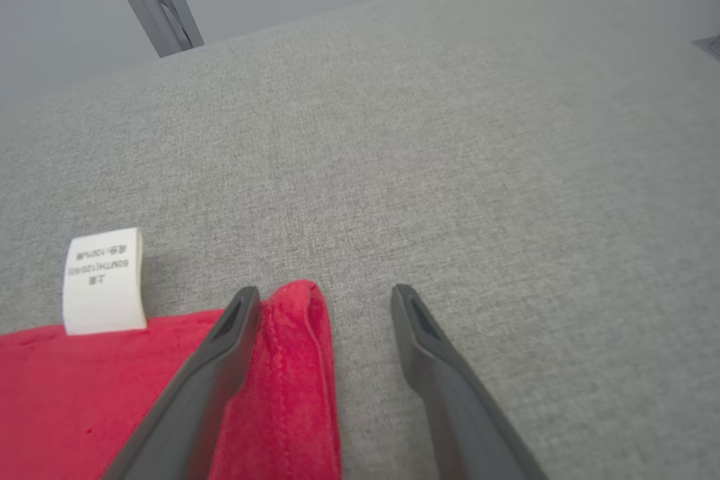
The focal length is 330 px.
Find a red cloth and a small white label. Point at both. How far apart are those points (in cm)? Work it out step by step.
Red cloth: pixel (23, 404), depth ≈ 9.8 cm
Small white label: pixel (103, 307), depth ≈ 10.1 cm
Gap across the image ≈ 3.9 cm
Depth gap = 10.1 − 9.8 = 0.3 cm
Straight-line distance = √(gap across the image² + depth gap²) = √(3.9² + 0.3²) = 3.9 cm
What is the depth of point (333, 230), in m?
0.118
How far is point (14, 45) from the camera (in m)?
0.422
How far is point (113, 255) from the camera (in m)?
0.100
